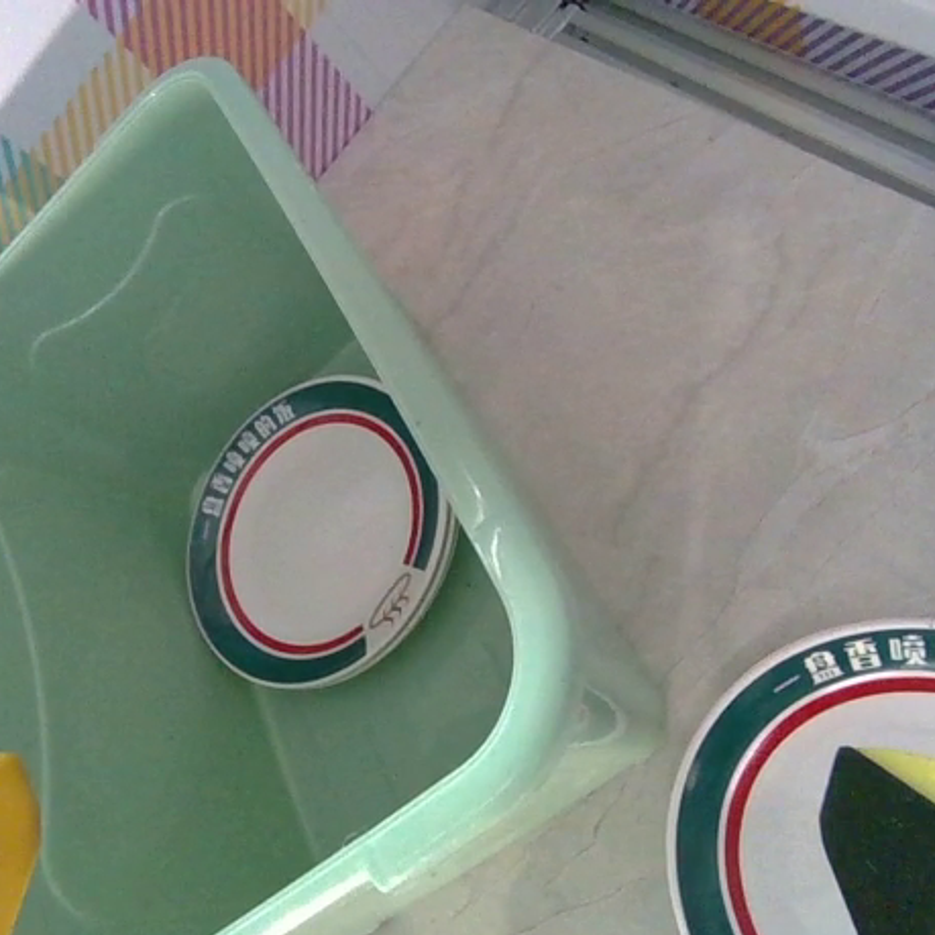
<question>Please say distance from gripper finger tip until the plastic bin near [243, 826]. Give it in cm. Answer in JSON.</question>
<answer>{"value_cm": 34.7}</answer>
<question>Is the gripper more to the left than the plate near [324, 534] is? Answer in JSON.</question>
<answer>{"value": false}</answer>
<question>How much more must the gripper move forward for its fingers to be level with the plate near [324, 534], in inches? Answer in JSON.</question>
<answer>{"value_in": 13.3}</answer>
